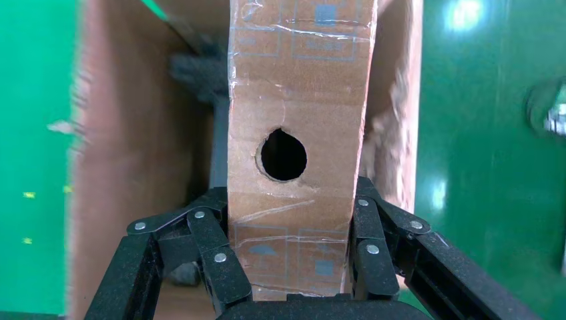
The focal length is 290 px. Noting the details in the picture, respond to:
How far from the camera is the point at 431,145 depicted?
45.8 centimetres

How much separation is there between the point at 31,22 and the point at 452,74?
0.64 metres

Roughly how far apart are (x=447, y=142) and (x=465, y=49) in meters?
0.14

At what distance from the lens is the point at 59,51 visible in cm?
44.0

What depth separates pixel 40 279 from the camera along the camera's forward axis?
485 mm

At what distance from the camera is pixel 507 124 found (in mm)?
455

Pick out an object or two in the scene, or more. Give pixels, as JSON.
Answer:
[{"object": "box", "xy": [294, 100]}]

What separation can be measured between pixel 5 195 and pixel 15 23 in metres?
0.27

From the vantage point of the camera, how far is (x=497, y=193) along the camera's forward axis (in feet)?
1.53

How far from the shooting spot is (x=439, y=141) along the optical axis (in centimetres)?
45.8

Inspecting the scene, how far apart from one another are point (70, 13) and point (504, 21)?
0.66m

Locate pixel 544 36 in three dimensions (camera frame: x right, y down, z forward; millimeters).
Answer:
(395, -194, 440)

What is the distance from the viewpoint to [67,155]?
1.510 ft

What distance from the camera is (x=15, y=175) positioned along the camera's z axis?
0.46m

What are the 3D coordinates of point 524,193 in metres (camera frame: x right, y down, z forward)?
(0.389, 0.049, 0.467)
